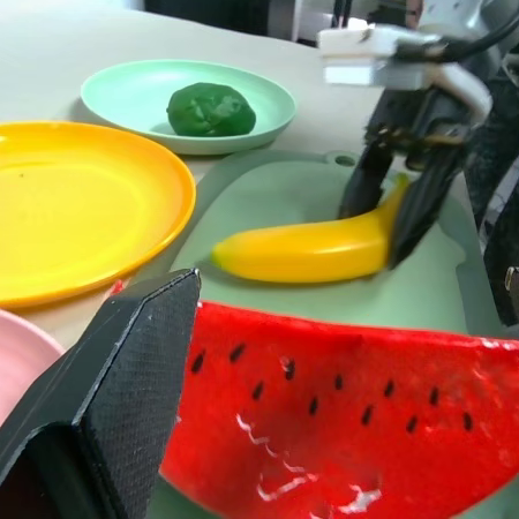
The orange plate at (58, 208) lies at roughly 29.0 centimetres from the camera.
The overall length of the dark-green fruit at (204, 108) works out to 7.1 centimetres.
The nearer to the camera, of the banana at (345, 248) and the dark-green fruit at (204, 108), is the banana.
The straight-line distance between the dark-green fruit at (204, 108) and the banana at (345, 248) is 19.4 centimetres.
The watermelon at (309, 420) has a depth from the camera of 14.3 centimetres.
